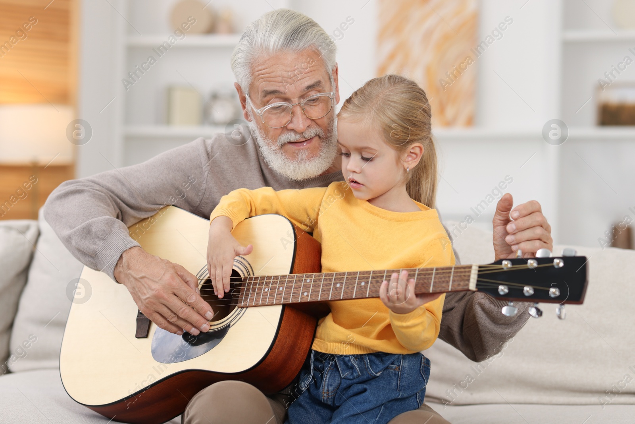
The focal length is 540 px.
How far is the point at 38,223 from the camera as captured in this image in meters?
1.99

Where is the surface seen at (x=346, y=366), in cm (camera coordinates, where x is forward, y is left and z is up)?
(118, -6, -34)

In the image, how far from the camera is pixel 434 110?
333 centimetres

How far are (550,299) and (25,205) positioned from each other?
346 centimetres

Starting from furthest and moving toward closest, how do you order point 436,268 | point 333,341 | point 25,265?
point 25,265 → point 333,341 → point 436,268

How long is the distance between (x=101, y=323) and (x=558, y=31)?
9.46 ft

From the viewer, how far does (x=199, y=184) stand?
5.34 feet

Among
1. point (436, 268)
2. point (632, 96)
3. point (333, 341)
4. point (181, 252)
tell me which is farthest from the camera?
point (632, 96)

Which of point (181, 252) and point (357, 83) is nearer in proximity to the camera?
point (181, 252)

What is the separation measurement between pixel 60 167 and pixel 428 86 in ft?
7.86

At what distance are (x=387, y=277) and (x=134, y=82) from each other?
318 cm

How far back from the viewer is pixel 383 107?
123cm

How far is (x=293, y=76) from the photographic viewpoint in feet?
4.82

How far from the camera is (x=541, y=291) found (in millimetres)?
912

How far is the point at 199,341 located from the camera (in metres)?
1.28

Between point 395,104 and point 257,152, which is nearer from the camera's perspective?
point 395,104

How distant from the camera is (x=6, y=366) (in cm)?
182

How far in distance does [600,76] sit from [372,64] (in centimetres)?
138

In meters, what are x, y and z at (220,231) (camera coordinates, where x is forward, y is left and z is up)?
(1.30, 0.24, -0.05)

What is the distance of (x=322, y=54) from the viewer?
1522 mm

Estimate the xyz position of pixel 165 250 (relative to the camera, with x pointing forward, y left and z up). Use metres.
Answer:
(1.49, 0.42, -0.11)

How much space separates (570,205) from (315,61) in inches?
95.9
